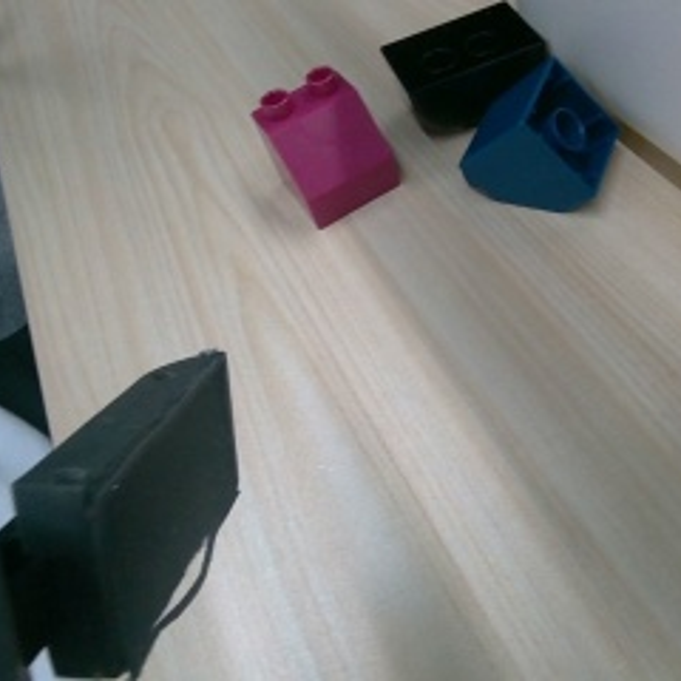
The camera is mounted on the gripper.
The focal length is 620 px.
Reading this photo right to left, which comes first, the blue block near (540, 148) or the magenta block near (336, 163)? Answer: The blue block
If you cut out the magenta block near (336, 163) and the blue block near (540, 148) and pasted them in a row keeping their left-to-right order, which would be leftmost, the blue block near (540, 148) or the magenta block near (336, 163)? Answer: The magenta block
